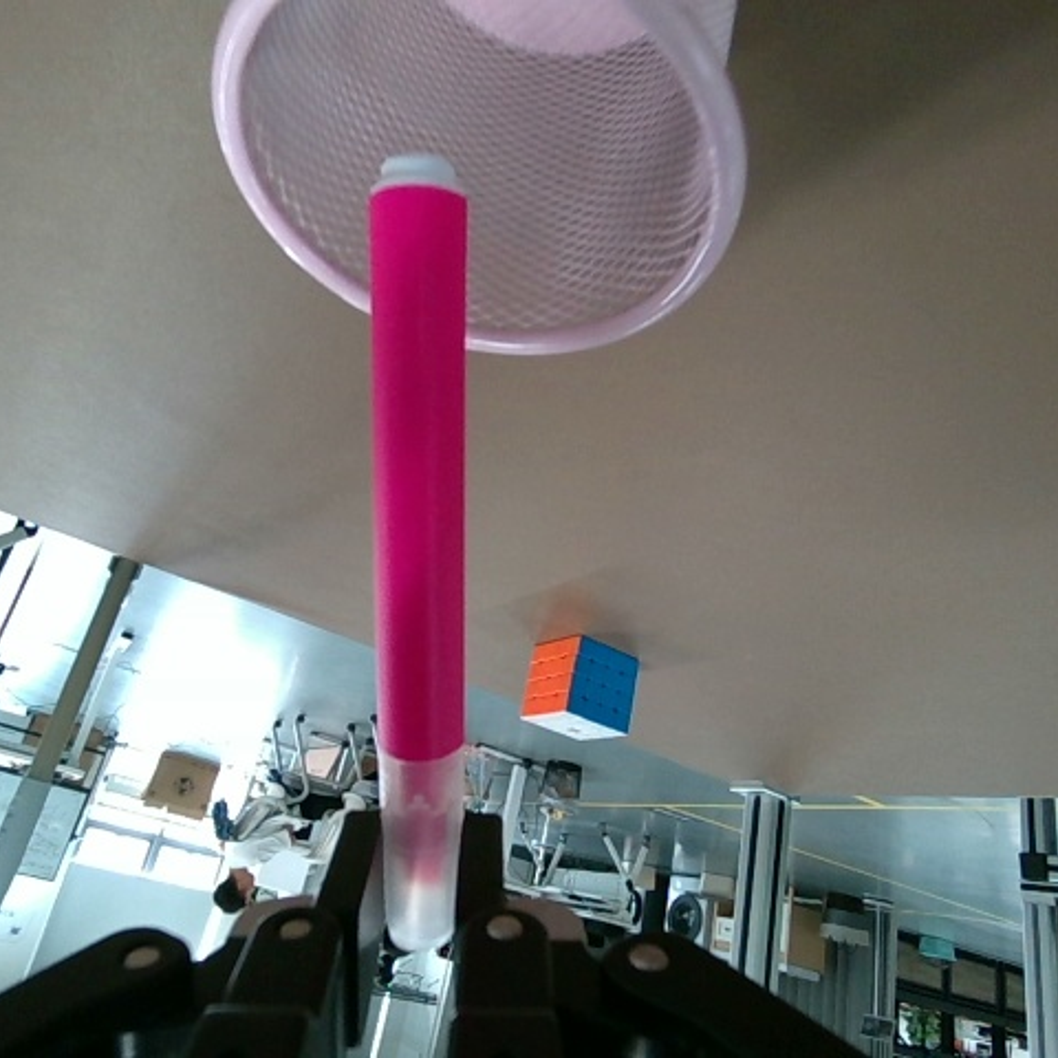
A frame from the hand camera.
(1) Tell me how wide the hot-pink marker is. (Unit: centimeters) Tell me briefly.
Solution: The width across the hot-pink marker works out to 1.4 cm.
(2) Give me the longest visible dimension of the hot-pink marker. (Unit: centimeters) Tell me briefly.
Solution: The real-world length of the hot-pink marker comes to approximately 12.8 cm.
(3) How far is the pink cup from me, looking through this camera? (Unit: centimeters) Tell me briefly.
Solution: The distance between the lens and the pink cup is 18.0 cm.
